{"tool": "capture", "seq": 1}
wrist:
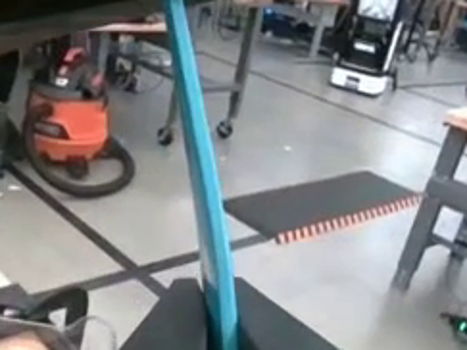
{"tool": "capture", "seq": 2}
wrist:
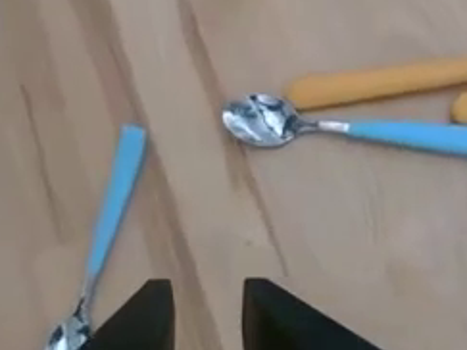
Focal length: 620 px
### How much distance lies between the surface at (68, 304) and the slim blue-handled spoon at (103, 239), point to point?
0.04 m

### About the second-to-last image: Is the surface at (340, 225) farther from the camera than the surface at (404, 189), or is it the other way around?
the surface at (404, 189)

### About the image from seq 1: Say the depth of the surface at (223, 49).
5.54 m

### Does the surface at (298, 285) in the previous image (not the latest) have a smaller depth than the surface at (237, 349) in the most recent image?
nope

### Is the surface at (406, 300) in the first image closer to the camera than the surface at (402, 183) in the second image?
nope

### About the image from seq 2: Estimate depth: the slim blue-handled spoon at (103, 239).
0.36 m

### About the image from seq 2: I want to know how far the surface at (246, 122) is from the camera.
0.35 m

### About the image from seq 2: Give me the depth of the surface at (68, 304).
0.35 m

